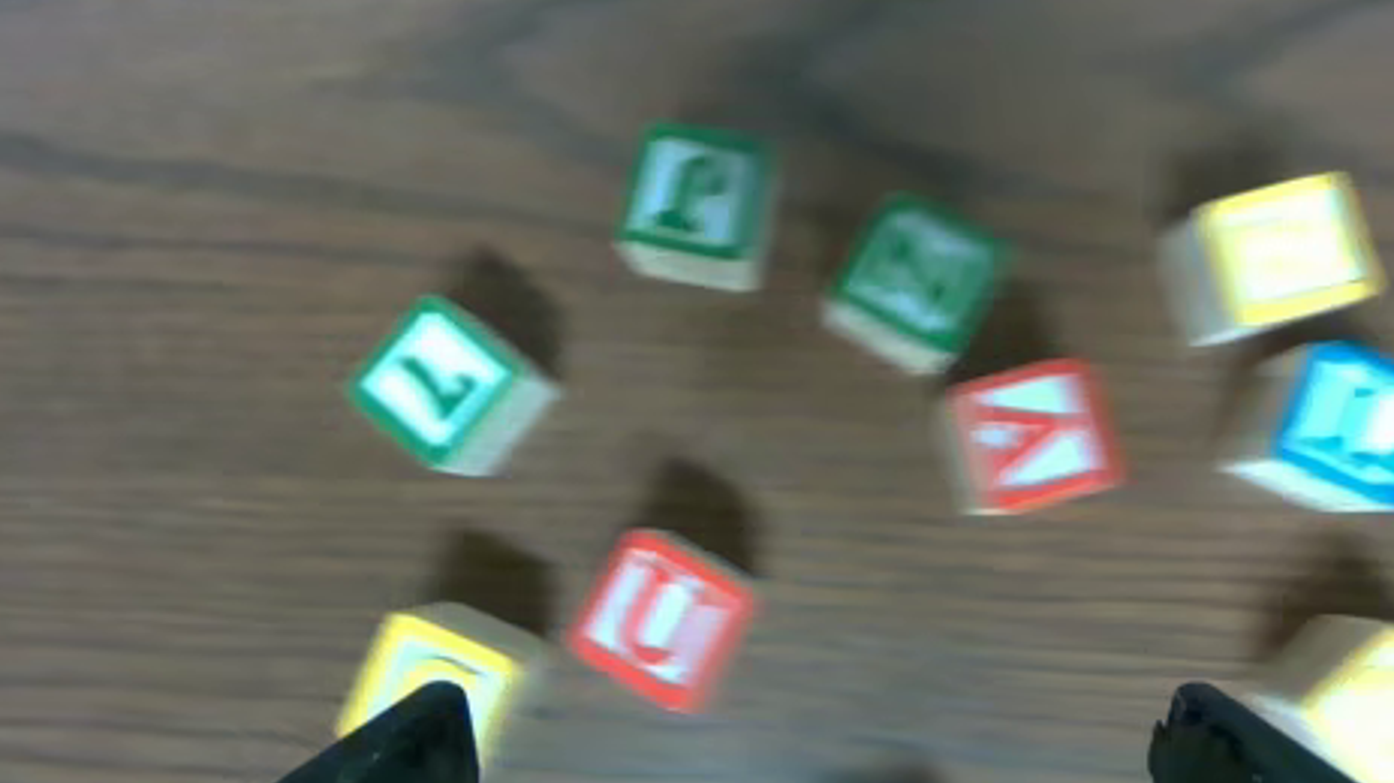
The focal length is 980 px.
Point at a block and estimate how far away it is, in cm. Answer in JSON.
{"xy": [910, 293], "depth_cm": 22.3}
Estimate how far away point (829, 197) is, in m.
0.256
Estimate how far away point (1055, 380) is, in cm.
21.8
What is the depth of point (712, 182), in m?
0.226
